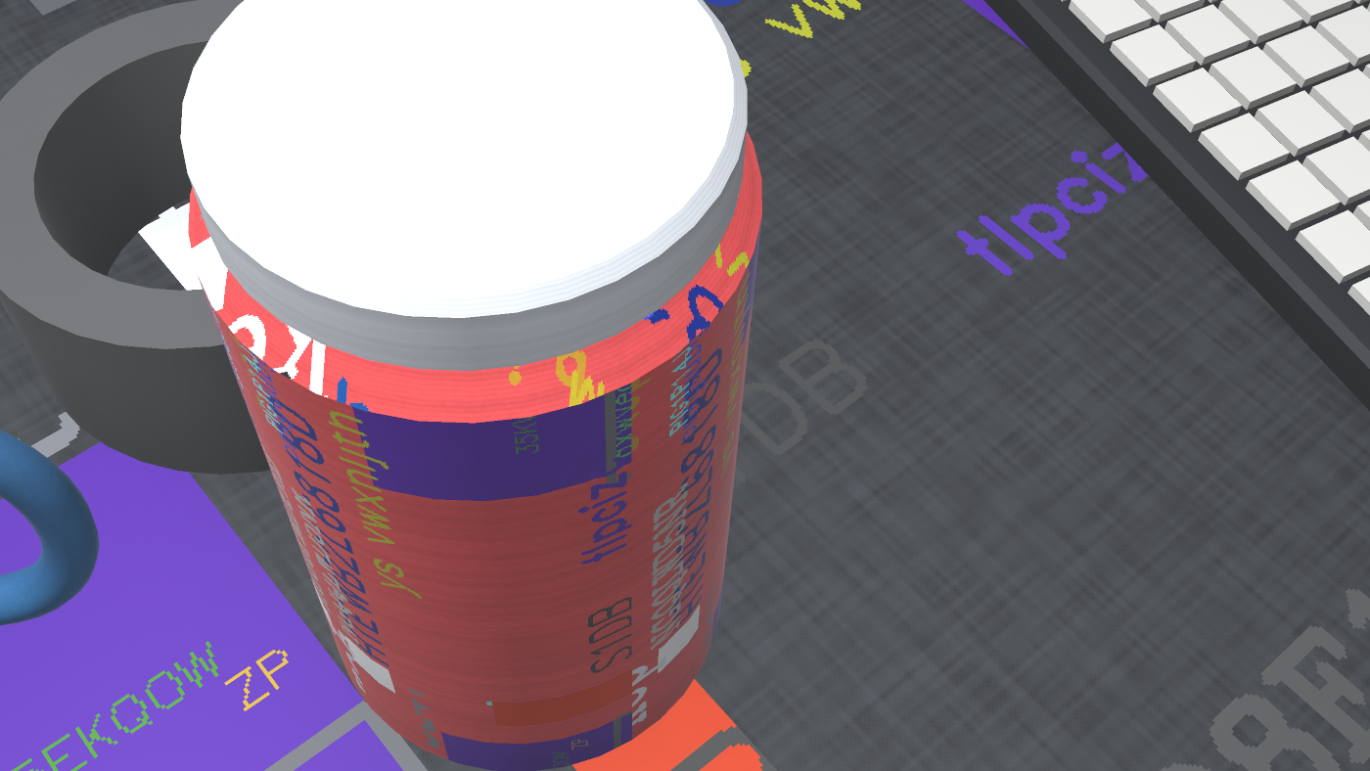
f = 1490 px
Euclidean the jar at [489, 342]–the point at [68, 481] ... 11.9cm
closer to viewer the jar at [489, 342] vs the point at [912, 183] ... the jar at [489, 342]
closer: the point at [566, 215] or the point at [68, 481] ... the point at [566, 215]
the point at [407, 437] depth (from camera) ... 19.8cm
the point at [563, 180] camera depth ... 19.2cm
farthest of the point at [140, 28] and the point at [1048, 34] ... the point at [1048, 34]
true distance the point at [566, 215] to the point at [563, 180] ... 0.6cm
